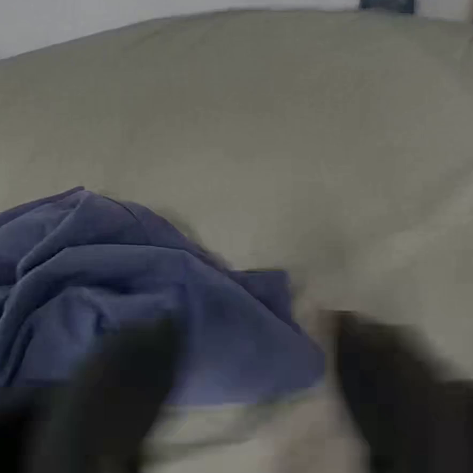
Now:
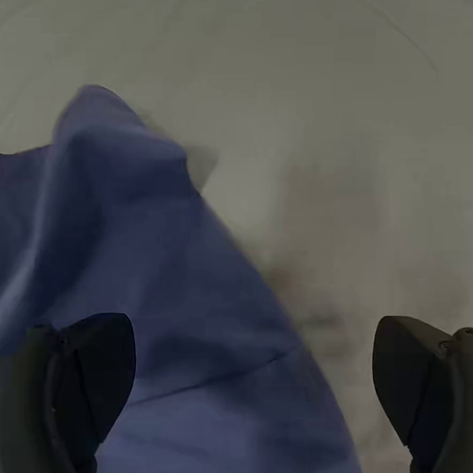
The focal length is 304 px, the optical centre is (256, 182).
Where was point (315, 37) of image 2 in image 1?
[214, 91]
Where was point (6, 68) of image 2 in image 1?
[20, 140]
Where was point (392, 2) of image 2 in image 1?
[271, 54]
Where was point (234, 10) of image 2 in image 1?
[165, 85]
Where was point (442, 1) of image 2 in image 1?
[314, 41]
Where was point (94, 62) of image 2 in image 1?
[85, 129]
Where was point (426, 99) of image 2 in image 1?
[278, 109]
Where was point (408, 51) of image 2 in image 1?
[273, 84]
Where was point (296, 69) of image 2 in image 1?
[201, 112]
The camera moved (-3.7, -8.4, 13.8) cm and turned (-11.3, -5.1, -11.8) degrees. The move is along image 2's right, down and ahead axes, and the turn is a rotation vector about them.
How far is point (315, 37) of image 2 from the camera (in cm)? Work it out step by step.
Same point in image 1: (214, 91)
Lens distortion: too large to triangulate
Depth ≈ 22.5 cm
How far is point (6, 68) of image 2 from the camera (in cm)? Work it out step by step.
Same point in image 1: (20, 140)
Lens distortion: too large to triangulate
Depth ≈ 22.2 cm
